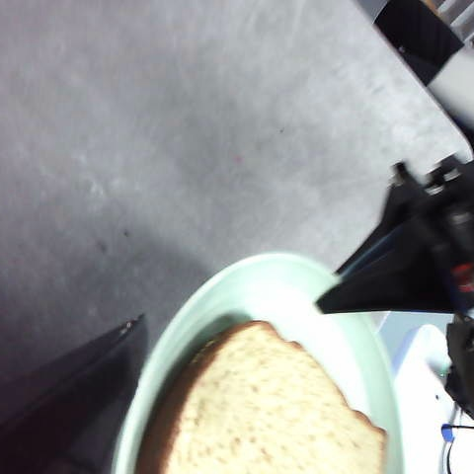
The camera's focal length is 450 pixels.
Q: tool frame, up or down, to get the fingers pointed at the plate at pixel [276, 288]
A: Down.
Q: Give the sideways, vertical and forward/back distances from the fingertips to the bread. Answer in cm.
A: 1.7 cm left, then 4.4 cm down, then 1.8 cm forward.
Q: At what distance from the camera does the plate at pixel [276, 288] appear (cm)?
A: Approximately 22.8 cm.
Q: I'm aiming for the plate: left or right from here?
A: Left.
